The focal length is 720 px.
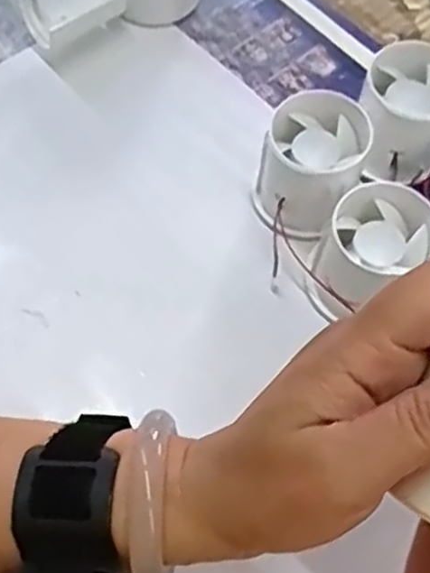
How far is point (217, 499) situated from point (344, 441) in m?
0.05

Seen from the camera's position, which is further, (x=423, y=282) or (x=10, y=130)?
(x=10, y=130)

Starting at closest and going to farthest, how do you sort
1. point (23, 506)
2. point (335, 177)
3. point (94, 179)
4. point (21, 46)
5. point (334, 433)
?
point (334, 433) < point (23, 506) < point (335, 177) < point (94, 179) < point (21, 46)

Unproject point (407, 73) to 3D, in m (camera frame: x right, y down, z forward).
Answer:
(0.101, -0.110, 0.400)

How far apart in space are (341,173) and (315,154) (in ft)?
0.07

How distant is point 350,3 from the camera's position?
0.48m

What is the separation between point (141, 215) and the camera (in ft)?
1.30

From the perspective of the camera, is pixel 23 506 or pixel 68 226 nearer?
pixel 23 506

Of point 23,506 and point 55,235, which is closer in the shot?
point 23,506

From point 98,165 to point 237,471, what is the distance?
23.9 centimetres

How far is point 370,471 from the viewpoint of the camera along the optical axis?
0.662 feet

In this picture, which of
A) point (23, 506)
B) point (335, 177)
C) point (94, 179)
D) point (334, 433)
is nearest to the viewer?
point (334, 433)

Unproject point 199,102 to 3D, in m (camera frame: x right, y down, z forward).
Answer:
(-0.009, -0.105, 0.438)

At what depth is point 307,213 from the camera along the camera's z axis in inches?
14.86

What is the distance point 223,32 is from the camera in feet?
1.53

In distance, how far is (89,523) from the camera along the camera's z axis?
238mm

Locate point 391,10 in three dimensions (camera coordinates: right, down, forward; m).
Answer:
(0.110, -0.170, 0.482)

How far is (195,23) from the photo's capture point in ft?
1.53

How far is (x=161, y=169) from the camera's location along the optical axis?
414 mm

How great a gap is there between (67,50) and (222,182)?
5.11 inches

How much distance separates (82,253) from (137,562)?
0.613 feet

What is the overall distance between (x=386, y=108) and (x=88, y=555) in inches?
10.39

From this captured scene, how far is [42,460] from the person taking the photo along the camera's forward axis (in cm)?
25.0
